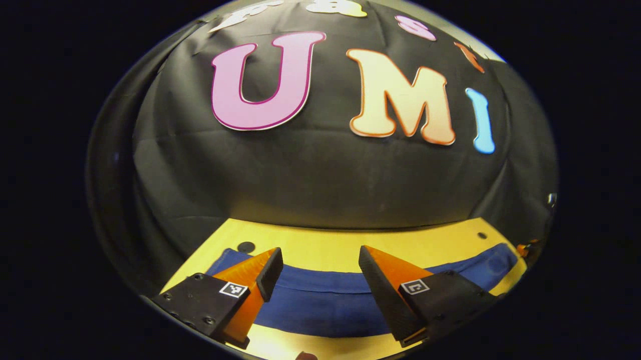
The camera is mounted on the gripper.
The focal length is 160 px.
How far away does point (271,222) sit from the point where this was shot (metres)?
0.486 metres

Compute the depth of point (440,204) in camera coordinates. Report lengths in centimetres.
44.0 centimetres

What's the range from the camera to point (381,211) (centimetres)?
44.3 centimetres

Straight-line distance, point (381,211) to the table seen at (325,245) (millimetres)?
196 millimetres

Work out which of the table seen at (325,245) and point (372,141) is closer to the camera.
point (372,141)

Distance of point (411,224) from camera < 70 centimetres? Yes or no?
yes

